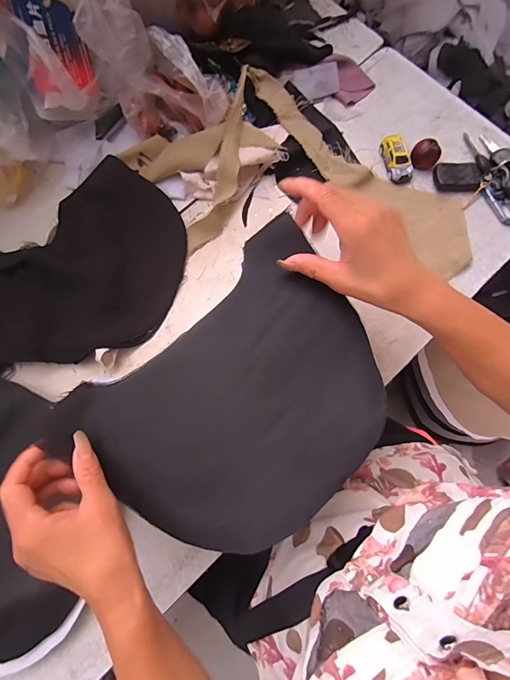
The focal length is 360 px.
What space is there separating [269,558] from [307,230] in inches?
15.90

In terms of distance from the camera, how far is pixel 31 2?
16.70 inches

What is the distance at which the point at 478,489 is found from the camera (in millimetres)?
271

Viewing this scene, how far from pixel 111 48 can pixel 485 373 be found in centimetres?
47.7

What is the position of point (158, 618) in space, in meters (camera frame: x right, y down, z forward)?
(-0.076, 0.217, 0.284)

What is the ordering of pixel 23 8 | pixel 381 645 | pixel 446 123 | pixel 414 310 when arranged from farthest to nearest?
pixel 446 123 > pixel 23 8 > pixel 414 310 > pixel 381 645

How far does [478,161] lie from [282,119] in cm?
26.4

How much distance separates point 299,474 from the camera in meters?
0.295

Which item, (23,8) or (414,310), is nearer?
(414,310)

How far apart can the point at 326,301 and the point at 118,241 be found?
284mm

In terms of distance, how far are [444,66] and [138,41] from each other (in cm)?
90.4

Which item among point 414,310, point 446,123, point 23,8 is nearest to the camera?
point 414,310

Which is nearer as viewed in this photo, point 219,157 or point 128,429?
point 128,429

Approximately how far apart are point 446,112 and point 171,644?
26.97 inches

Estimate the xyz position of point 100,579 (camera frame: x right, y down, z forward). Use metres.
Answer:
(-0.108, 0.166, 0.253)

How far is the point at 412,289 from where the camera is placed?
0.956ft

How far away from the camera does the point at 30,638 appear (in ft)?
1.151

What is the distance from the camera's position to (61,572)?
252 millimetres

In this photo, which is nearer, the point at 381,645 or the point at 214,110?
the point at 381,645

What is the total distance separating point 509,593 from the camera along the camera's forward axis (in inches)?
7.89

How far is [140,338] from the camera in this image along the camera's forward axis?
0.435m

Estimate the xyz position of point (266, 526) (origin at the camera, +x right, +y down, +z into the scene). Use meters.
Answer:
(0.009, 0.146, 0.284)

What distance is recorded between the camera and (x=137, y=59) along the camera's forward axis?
0.390m
